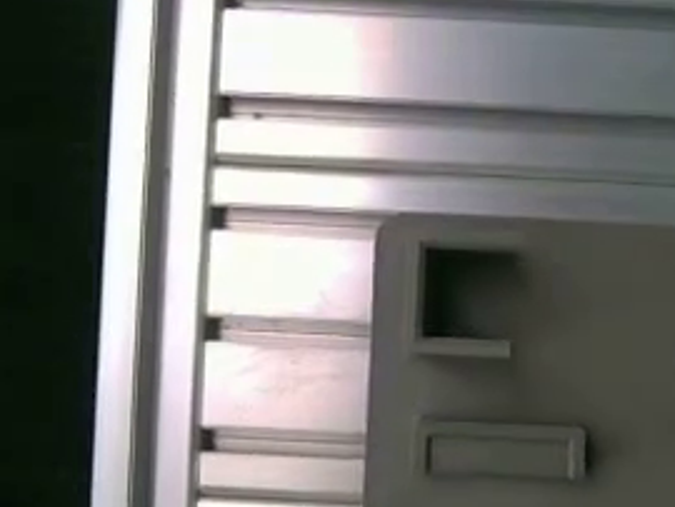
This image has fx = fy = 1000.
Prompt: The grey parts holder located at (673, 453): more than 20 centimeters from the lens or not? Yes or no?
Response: Yes

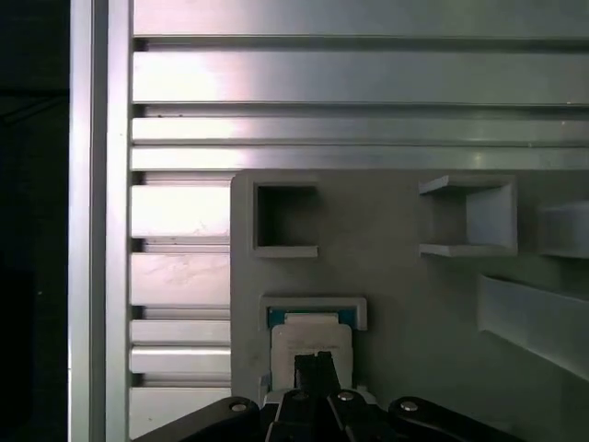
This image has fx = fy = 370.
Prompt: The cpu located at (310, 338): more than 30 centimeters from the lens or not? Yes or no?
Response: No

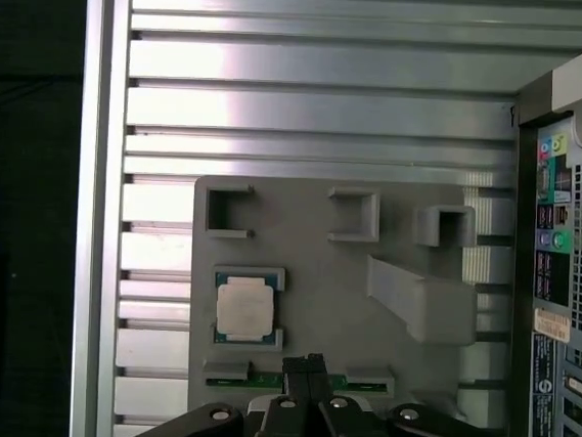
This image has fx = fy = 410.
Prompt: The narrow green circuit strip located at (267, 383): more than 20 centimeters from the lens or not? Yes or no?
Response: Yes

